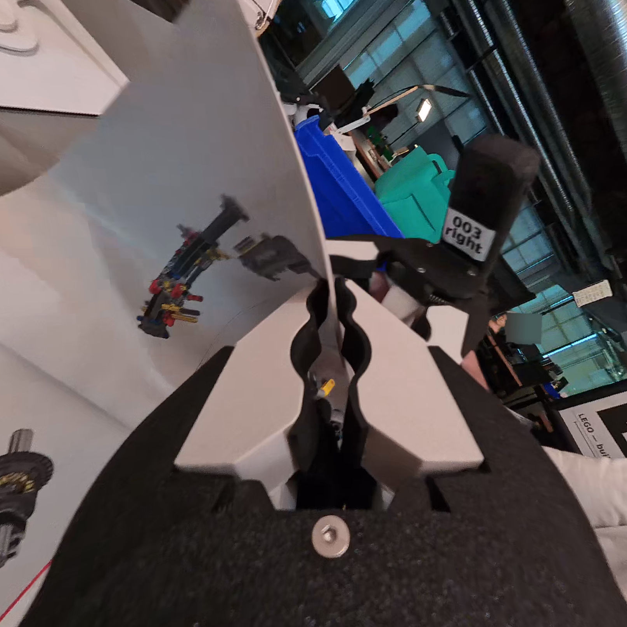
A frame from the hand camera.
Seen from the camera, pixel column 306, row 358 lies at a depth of 0.1 m.
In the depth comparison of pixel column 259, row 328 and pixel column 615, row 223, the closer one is pixel column 259, row 328.
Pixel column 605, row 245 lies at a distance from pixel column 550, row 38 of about 2.9 m.
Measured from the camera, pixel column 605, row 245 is 4.5 m away.
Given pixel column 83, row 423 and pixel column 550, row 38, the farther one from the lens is pixel column 550, row 38.
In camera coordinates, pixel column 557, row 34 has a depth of 3.3 m.
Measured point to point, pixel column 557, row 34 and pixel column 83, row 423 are 5.3 m apart.
